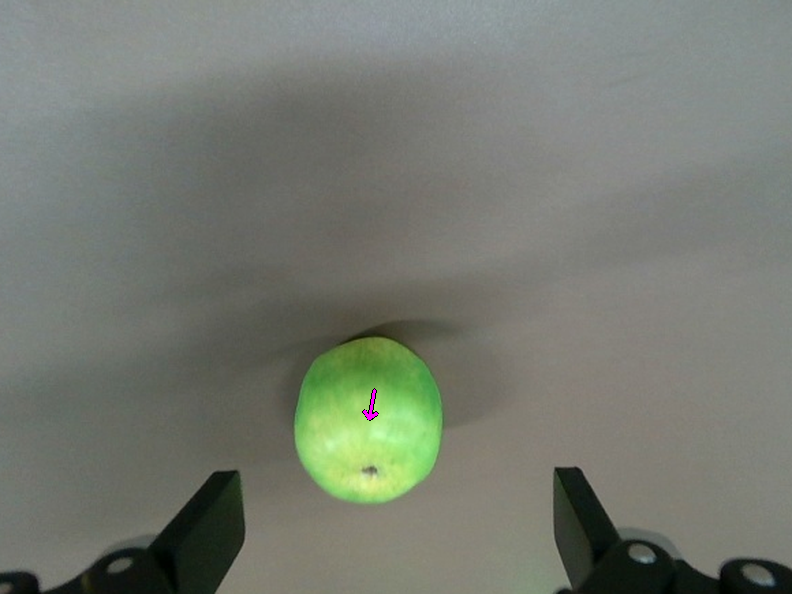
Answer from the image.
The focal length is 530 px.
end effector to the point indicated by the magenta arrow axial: 3in.
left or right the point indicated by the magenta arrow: Left.
